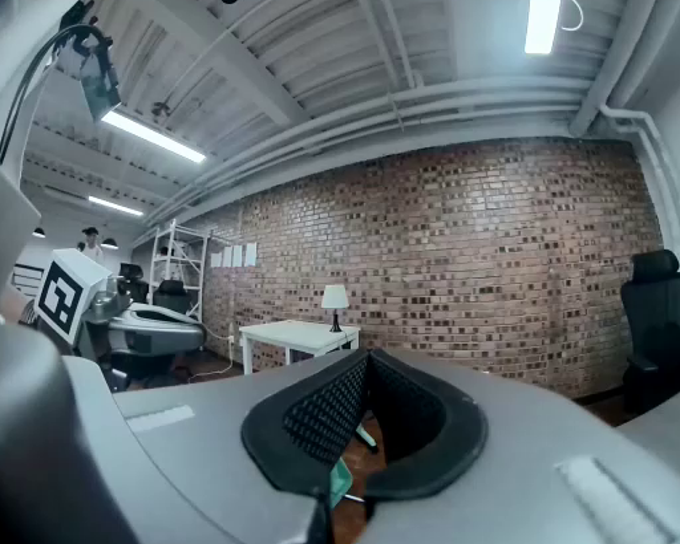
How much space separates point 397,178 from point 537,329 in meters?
1.742

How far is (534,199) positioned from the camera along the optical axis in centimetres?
109.8

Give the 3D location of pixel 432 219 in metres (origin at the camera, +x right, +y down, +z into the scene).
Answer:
(0.762, -0.431, 1.512)

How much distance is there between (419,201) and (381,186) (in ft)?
1.294

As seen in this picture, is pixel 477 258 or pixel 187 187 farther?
pixel 187 187

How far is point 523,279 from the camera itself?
3.738 feet

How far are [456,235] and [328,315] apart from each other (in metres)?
1.337

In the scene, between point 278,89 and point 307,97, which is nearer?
point 278,89

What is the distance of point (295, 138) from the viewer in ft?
6.590

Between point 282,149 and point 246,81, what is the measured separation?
78.6cm

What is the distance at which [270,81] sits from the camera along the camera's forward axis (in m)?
1.399

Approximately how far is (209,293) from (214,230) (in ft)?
3.399

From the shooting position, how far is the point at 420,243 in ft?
5.082

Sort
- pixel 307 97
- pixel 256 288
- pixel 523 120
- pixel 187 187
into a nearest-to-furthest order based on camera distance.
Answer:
pixel 523 120, pixel 307 97, pixel 256 288, pixel 187 187

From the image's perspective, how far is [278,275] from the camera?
2.260m

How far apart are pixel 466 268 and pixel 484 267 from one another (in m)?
0.136

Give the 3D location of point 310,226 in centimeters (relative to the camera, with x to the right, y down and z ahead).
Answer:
(-32.4, -48.3, 210.5)

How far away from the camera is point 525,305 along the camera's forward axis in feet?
3.688

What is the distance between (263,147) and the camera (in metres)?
1.932

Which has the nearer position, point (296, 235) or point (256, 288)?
point (296, 235)

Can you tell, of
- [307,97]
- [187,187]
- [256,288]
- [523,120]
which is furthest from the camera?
[187,187]

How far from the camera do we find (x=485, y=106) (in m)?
1.161

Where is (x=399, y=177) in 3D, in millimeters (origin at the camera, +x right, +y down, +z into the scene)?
(536, -881, 1676)
